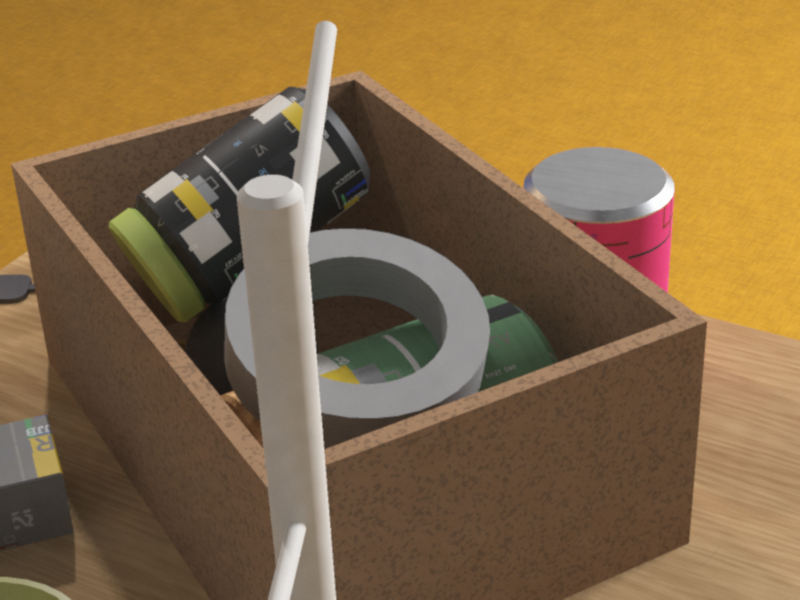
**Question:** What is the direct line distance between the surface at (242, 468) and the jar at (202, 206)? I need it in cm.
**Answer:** 18.6 centimetres

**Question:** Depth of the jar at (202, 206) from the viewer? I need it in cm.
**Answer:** 73.0 centimetres

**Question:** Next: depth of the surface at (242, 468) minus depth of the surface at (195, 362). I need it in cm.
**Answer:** -17.7 centimetres

